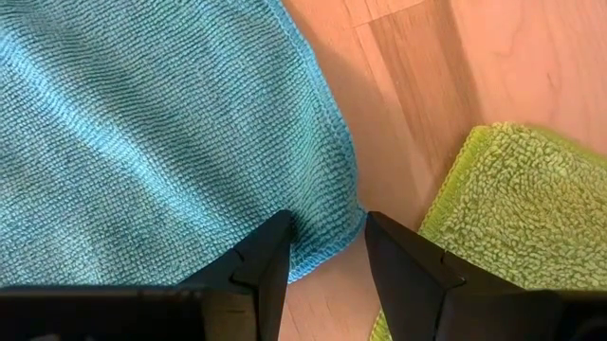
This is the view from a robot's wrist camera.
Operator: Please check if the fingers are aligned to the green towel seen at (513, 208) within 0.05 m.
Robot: no
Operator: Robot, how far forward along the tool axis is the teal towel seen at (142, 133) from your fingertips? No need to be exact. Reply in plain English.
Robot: I'd say 0.03 m.
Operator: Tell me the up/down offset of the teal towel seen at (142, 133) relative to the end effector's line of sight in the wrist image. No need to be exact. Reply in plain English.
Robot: Roughly 0.03 m up.
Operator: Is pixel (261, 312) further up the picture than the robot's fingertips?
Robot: No.
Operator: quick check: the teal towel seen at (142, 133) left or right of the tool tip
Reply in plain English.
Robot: Left, no doubt.
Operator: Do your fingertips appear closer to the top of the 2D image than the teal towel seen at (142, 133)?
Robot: No.
